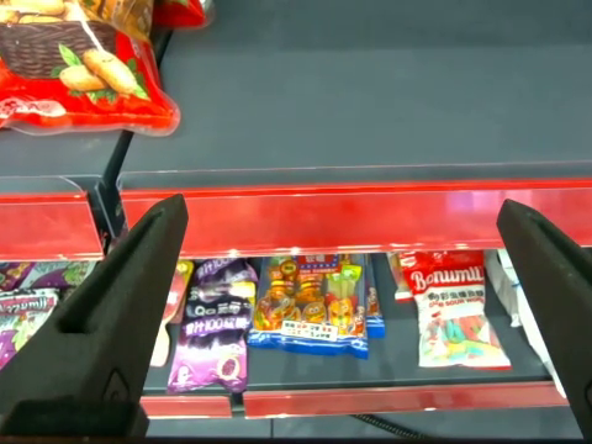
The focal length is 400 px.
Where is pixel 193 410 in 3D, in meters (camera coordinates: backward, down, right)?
(-0.535, 0.249, -0.136)

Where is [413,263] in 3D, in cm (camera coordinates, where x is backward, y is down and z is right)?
(-58.9, 6.1, 17.5)

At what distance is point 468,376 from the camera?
1.688 ft

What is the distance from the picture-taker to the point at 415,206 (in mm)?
211

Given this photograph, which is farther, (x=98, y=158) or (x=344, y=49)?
(x=344, y=49)

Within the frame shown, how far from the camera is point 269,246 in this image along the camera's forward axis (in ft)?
0.73

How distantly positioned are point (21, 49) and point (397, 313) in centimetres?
50.4

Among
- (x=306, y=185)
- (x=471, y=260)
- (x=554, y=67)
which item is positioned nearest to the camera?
(x=306, y=185)

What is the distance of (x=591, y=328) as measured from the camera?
7.9 cm

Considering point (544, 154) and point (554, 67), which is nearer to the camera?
point (544, 154)

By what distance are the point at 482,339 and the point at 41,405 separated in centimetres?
56.7

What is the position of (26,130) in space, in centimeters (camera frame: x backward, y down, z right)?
(-23.9, -5.3, -15.5)

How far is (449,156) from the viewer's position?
0.711ft

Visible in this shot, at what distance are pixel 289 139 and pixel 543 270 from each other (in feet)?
0.52

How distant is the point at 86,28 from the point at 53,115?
0.05m

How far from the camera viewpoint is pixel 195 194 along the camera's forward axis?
0.693ft

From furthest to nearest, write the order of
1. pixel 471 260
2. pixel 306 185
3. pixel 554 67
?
1. pixel 471 260
2. pixel 554 67
3. pixel 306 185

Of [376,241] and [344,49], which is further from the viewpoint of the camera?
[344,49]

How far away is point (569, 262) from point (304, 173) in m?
0.14

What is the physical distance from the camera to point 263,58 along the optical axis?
0.29 meters

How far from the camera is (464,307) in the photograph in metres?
0.55

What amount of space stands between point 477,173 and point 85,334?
0.20 meters

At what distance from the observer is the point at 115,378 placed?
0.08m
